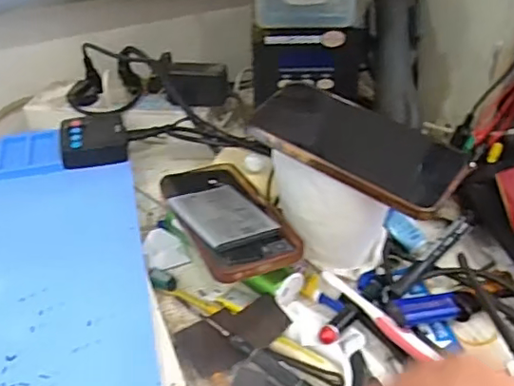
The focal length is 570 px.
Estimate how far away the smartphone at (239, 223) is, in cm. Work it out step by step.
Edge pixels: (197, 169), (265, 273)
Real size across the line of sight ≈ 11.1 cm
Apparent size = sqrt((265 - 197)^2 + (273 - 169)^2) = 124 px
Distance from the camera = focal length * real size / apparent size = 570 * 11.1 / 124 = 51.0 cm
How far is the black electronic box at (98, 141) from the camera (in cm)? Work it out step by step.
Edge pixels: (59, 141), (128, 141)
Real size across the line of sight ≈ 7.4 cm
Apparent size = 128 - 59 = 69 px
Distance from the camera = focal length * real size / apparent size = 570 * 7.4 / 69 = 61.1 cm
